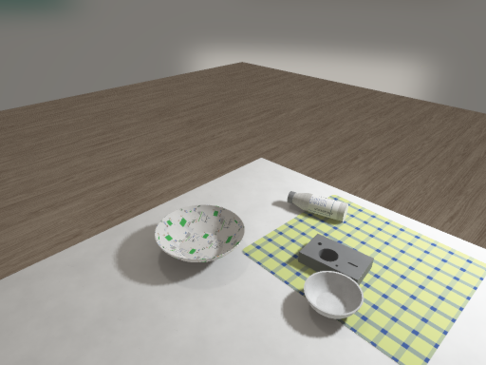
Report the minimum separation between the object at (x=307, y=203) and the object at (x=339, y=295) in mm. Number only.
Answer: 195
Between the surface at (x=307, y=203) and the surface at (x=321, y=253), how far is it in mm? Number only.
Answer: 158
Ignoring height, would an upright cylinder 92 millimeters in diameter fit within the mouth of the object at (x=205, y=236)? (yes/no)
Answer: yes
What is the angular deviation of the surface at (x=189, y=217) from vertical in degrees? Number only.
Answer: 46
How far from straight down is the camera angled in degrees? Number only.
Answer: 60
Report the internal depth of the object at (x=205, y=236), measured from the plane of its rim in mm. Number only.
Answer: 42
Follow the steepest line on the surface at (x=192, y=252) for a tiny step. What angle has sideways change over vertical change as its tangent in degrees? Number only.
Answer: 90
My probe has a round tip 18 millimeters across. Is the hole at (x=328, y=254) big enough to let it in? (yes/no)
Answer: yes
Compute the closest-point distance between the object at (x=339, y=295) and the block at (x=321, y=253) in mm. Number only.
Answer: 12
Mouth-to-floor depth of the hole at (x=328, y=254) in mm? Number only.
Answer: 22
